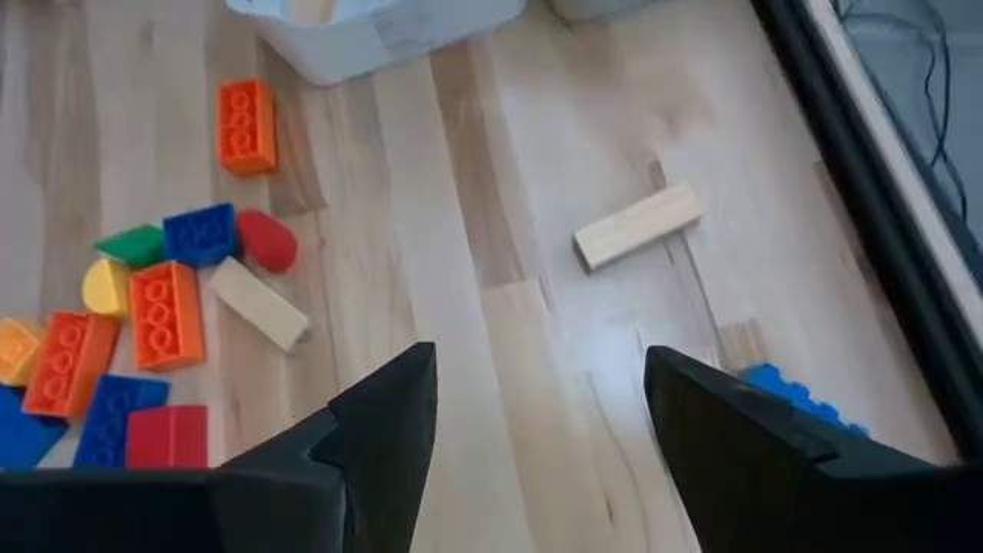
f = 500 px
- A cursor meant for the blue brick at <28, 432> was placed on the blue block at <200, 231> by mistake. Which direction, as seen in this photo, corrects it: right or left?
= left
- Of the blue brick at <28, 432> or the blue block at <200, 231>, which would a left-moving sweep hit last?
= the blue brick
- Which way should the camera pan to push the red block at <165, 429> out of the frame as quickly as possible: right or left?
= right
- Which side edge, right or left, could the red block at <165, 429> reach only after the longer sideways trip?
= right
